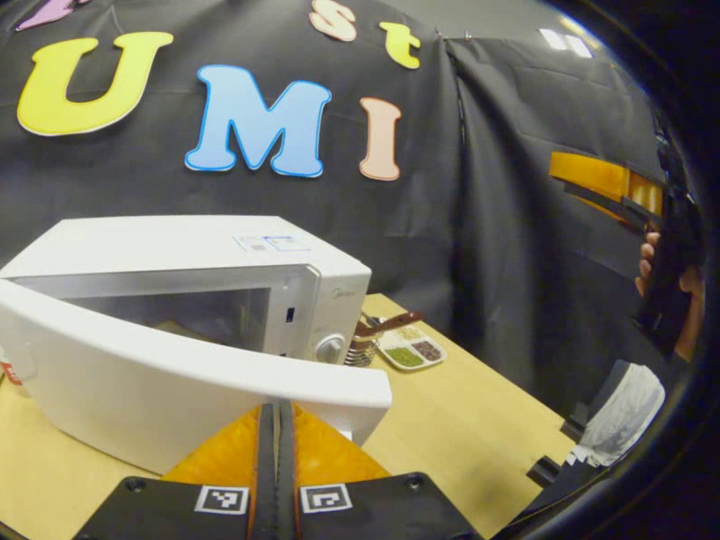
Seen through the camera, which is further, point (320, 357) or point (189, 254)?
point (320, 357)

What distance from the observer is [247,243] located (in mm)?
348

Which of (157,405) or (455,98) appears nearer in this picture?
(157,405)

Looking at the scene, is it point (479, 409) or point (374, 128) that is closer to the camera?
point (479, 409)

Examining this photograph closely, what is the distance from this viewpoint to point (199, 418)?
13.1cm

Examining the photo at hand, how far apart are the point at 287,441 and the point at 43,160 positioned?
67.0 cm

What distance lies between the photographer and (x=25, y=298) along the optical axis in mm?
95

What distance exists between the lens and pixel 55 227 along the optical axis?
0.25 meters

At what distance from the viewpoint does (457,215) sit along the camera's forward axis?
108.8cm

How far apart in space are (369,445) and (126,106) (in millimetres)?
824

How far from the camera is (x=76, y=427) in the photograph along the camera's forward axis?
0.424 ft

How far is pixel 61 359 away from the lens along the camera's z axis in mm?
100

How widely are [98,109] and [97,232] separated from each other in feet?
1.14

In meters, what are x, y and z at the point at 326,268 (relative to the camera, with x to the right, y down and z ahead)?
(-0.038, -0.002, 0.326)

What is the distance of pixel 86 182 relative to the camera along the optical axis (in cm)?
35.9

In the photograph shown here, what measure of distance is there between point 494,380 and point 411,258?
0.56 metres

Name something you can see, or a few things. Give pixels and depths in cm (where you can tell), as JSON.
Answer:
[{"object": "microwave oven", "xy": [202, 306]}, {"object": "wooden table", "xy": [466, 424], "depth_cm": 43.9}]

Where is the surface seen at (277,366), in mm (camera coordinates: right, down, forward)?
(-42, 59, 144)
